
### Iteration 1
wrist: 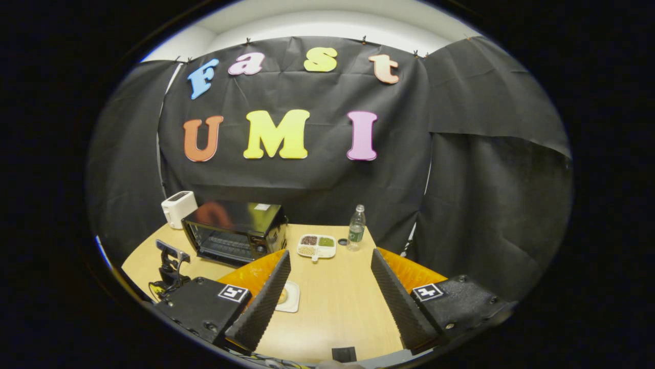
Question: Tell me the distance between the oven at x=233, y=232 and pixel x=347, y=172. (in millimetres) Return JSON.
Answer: {"value_mm": 626}

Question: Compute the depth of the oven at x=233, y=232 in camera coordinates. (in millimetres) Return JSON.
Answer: {"value_mm": 427}

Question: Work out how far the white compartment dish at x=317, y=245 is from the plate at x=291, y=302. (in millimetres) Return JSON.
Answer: {"value_mm": 319}


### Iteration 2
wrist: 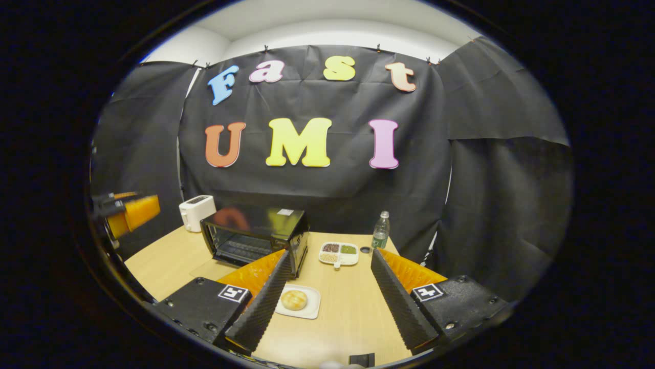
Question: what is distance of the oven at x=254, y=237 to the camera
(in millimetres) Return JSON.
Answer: {"value_mm": 440}

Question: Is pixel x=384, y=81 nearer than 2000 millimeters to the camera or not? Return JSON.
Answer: {"value": true}

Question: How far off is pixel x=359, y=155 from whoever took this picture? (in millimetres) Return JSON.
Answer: {"value_mm": 813}


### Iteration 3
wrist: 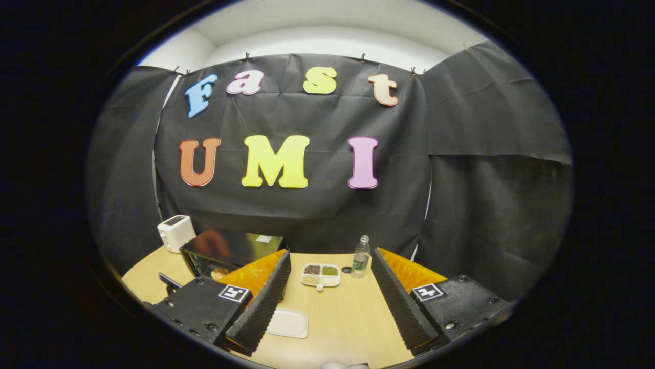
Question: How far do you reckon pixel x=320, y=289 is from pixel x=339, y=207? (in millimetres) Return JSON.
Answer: {"value_mm": 472}

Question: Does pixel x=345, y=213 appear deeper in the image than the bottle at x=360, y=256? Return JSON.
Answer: {"value": true}

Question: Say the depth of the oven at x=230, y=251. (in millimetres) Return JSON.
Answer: {"value_mm": 431}

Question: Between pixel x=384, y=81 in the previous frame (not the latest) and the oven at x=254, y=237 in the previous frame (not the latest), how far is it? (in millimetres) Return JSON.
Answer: {"value_mm": 1052}

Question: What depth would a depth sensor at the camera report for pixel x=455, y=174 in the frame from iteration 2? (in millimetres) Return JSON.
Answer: {"value_mm": 712}

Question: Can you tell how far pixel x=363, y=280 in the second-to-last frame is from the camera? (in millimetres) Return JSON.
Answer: {"value_mm": 481}

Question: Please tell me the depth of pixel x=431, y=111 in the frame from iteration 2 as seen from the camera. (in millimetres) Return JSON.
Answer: {"value_mm": 712}

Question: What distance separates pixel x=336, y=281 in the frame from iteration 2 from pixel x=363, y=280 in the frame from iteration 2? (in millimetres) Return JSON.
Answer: {"value_mm": 94}

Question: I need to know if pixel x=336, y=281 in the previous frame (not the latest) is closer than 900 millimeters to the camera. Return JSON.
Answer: {"value": true}

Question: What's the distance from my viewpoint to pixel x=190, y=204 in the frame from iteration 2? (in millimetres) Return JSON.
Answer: {"value_mm": 623}

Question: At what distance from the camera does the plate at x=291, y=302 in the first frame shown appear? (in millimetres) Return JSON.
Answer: {"value_mm": 370}

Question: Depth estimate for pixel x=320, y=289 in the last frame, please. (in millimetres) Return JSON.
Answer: {"value_mm": 503}

